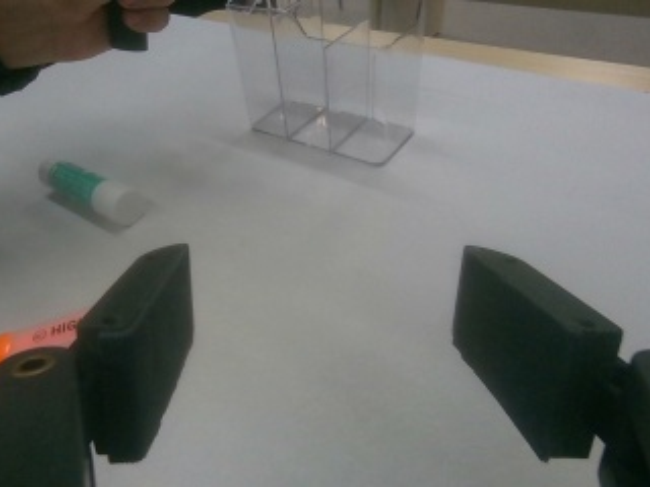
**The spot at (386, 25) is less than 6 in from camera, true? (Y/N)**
N.

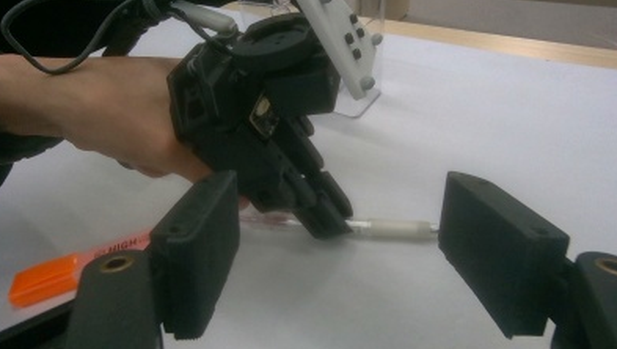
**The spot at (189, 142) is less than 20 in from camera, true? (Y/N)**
Y.

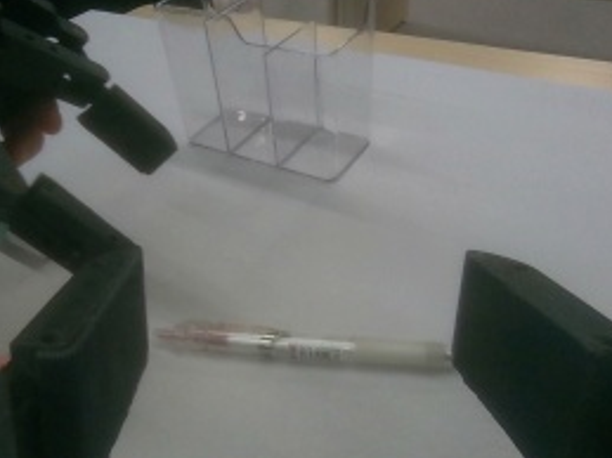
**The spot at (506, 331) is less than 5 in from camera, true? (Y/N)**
Y.

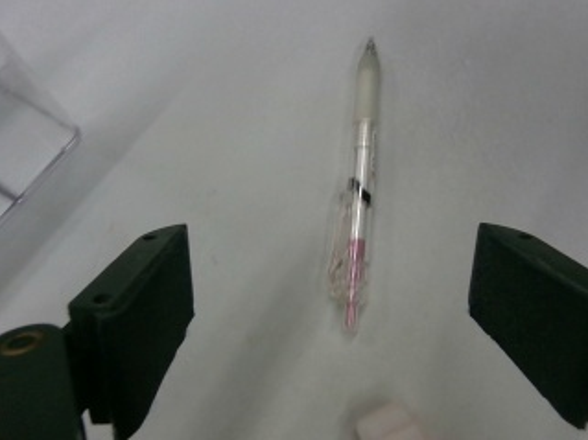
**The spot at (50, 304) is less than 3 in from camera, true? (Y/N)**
N.

